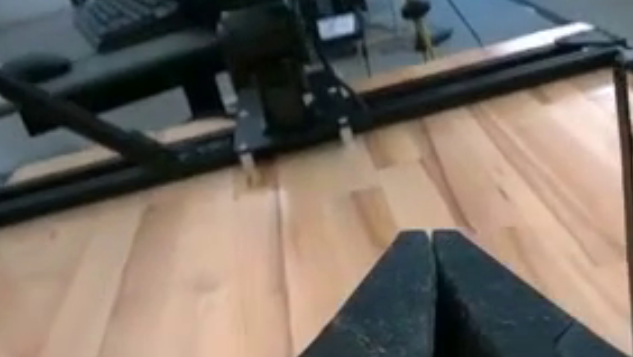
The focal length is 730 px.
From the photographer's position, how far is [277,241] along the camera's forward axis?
61.0cm

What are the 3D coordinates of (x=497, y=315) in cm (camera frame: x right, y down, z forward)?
(1.9, 1.4, 7.7)

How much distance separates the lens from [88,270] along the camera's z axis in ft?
2.133

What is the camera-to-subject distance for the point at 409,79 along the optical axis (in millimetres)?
833

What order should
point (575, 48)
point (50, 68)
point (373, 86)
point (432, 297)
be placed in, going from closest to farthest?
point (432, 297), point (575, 48), point (373, 86), point (50, 68)

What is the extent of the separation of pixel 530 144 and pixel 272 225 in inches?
9.64

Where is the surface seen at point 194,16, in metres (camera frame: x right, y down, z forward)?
(-0.190, -0.254, 1.143)

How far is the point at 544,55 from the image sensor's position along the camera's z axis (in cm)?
81.8

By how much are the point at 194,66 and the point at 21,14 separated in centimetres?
465.4

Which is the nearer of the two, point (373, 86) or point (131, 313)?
point (131, 313)

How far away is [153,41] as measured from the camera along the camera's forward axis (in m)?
1.120

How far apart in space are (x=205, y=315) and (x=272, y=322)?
59mm

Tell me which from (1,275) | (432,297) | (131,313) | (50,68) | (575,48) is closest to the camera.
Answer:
(432,297)

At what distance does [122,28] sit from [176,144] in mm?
405

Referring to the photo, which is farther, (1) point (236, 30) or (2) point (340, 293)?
(1) point (236, 30)

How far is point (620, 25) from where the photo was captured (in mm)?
3423

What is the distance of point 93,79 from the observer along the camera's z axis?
3.362 ft

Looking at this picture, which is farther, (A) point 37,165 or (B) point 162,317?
(A) point 37,165

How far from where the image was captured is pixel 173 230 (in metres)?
0.680

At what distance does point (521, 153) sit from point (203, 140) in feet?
1.178

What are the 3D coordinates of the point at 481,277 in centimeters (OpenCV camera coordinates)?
(2.0, 1.2, 8.7)

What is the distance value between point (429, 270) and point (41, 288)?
61.0cm

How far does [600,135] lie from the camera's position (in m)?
0.634
